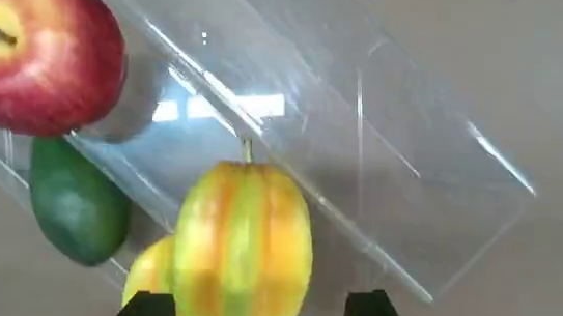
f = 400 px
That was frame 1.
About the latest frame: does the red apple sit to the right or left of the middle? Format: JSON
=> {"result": "left"}
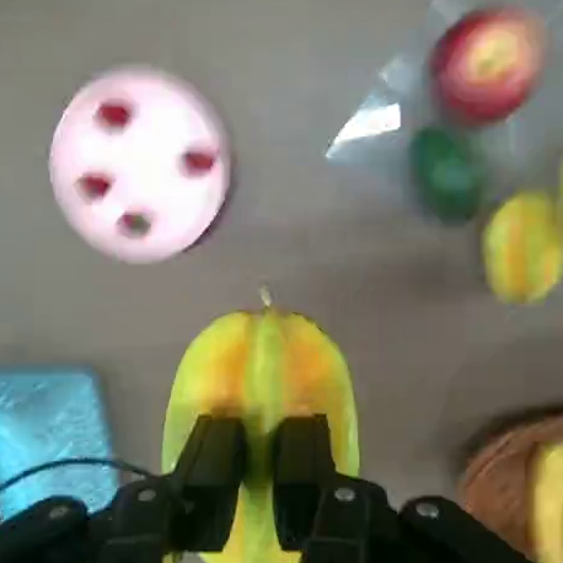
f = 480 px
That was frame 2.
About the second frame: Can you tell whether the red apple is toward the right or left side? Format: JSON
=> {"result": "right"}
